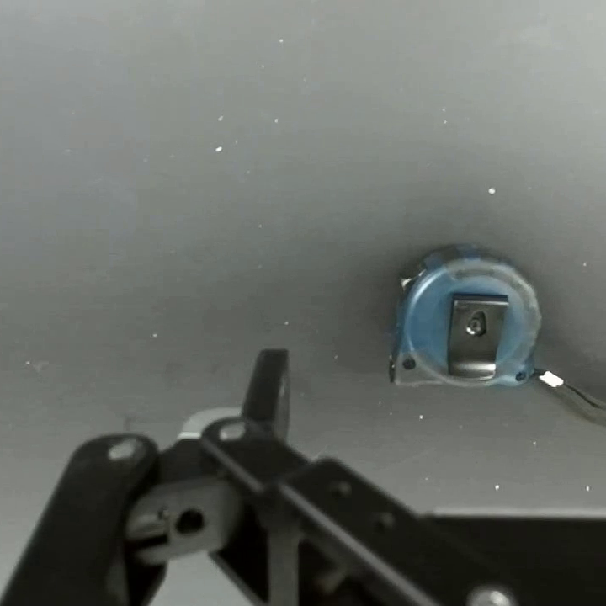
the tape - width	2.3 in
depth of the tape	10.2 in
